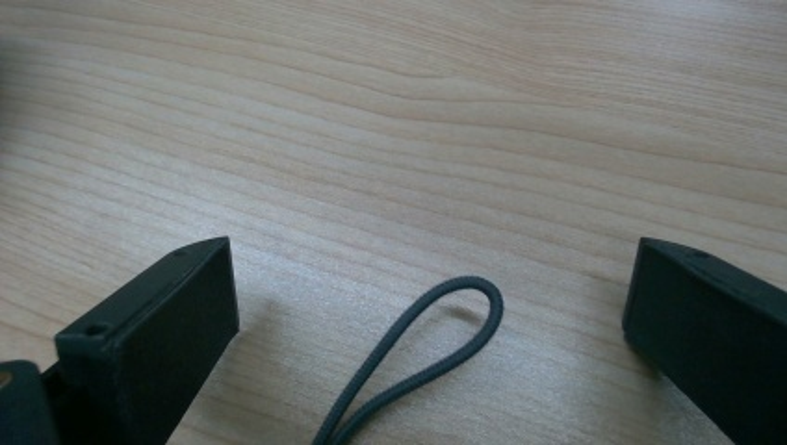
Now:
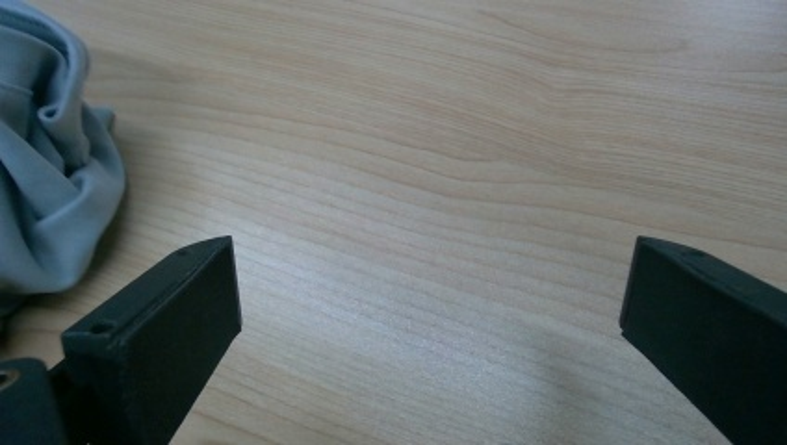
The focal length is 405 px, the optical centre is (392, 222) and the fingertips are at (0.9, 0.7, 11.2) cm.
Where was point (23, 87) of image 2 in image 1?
out of view
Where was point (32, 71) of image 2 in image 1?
out of view
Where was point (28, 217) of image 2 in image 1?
out of view
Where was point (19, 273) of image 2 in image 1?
out of view
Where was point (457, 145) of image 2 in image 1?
[404, 60]
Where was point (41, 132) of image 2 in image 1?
out of view
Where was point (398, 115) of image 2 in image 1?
[335, 28]
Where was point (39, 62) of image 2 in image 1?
out of view
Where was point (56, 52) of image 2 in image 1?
out of view
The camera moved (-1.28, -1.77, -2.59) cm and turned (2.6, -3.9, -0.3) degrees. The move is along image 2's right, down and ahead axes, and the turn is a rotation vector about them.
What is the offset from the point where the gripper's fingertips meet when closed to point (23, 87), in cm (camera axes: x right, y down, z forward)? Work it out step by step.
In image 1: out of view, so can't triangulate
Depth ≈ 13.0 cm
Right of the camera ≈ -12.0 cm
Down from the camera ≈ -4.4 cm
Offset = (right, down, depth) - fingertips = (-12.0, -4.4, 13.0) - (0.9, 0.7, 11.2) = (-12.9, -5.1, 1.8) cm
Would closing now pinch that exact spot? no
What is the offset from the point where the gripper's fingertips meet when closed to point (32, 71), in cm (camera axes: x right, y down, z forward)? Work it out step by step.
In image 1: out of view, so can't triangulate
Depth ≈ 13.3 cm
Right of the camera = (x - centre x) · depth / focal length = (32 - 392) · 13.3 / 405 = -11.8 cm
Down from the camera = (y - centre y) · depth / focal length = (71 - 222) · 13.3 / 405 = -5.0 cm
Offset = (right, down, depth) - fingertips = (-11.8, -5.0, 13.3) - (0.9, 0.7, 11.2) = (-12.7, -5.7, 2.1) cm
Would closing now pinch that exact spot? no
